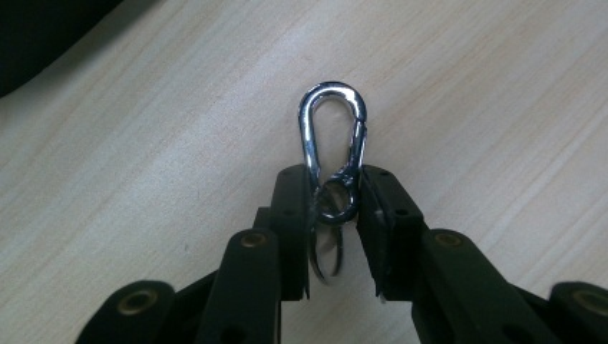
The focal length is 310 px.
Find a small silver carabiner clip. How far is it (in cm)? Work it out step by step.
Position in the image: (331, 89)
Opposite edges: (304, 153), (362, 153)
Size in the image = 362 − 304 = 58 px
Physical size ≈ 1.9 cm
Depth = focal length × physical size / size in the image = 310 × 1.9 / 58 = 10.2 cm
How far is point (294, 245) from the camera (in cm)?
7.4
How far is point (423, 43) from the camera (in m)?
0.114
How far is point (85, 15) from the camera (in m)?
0.096
